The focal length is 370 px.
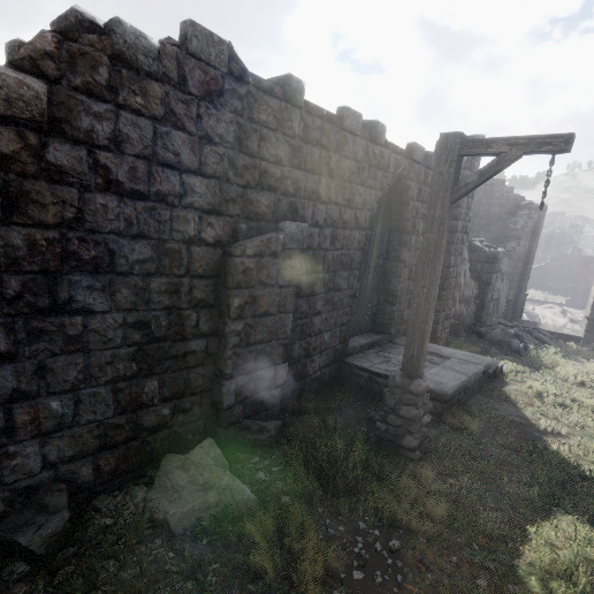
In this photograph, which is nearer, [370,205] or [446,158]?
[446,158]

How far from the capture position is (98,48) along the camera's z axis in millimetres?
3513

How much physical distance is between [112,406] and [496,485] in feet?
17.7

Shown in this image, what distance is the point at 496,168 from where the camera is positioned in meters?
4.97

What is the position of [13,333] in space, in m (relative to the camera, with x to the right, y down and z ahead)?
(-2.60, 0.34, 3.28)

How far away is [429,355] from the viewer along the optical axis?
936 cm

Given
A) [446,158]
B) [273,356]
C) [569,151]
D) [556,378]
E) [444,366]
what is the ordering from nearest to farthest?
1. [569,151]
2. [446,158]
3. [273,356]
4. [444,366]
5. [556,378]

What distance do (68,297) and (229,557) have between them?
3.05m

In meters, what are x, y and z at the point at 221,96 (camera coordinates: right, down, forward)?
(-0.92, -2.43, 4.60)

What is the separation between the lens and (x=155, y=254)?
4260mm

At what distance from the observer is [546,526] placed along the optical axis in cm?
443

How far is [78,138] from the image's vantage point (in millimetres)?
3462

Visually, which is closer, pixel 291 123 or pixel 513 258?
pixel 291 123

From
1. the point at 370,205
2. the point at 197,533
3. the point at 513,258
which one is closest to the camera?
the point at 197,533

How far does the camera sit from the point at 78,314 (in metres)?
3.70

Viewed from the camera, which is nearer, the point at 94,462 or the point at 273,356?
the point at 94,462

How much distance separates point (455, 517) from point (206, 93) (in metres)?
5.95

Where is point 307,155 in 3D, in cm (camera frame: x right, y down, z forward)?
(17, -221, 596)

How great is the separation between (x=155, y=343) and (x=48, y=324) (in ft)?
3.97

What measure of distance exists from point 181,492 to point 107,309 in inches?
91.1

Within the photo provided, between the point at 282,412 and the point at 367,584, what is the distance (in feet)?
11.1

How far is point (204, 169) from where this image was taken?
15.0 ft

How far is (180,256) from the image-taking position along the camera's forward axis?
451cm
